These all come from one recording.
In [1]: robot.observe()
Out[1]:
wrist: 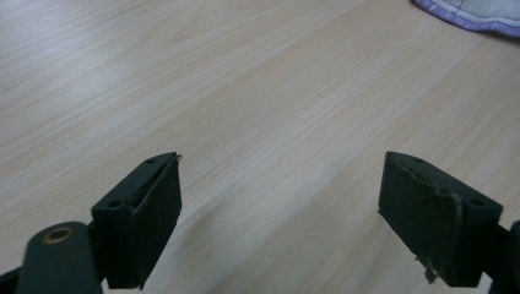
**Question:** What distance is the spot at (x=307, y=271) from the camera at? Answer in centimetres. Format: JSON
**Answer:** {"estimate_cm": 10.6}

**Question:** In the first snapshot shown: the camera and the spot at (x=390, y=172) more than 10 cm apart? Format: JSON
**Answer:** {"estimate": false}

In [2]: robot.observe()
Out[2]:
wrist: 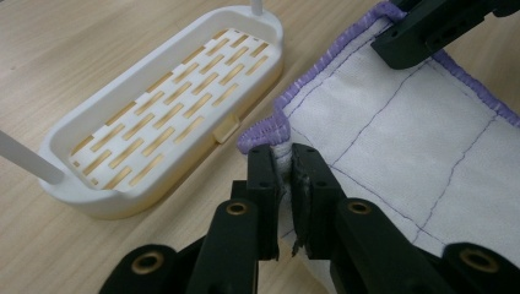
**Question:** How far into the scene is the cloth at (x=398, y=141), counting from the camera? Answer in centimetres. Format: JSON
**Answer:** {"estimate_cm": 10.9}

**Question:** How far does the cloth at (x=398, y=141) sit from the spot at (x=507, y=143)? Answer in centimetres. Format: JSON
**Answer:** {"estimate_cm": 4.4}

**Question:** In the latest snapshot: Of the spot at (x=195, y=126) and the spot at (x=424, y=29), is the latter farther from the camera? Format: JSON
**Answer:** {"estimate": false}

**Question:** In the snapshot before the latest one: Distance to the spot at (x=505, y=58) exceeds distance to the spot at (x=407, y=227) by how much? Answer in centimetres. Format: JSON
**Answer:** {"estimate_cm": 9.9}

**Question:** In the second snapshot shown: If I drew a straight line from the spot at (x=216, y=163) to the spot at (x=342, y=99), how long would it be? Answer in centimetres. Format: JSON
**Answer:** {"estimate_cm": 7.7}

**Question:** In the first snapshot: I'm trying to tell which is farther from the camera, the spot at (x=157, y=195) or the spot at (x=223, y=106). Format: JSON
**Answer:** {"estimate": "spot at (x=223, y=106)"}

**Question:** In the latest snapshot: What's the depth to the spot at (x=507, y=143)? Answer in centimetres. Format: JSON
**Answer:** {"estimate_cm": 10.7}

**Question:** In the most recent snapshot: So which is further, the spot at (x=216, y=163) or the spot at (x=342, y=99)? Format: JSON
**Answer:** {"estimate": "spot at (x=216, y=163)"}

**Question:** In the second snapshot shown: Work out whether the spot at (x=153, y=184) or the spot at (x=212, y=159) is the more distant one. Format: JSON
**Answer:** {"estimate": "spot at (x=212, y=159)"}

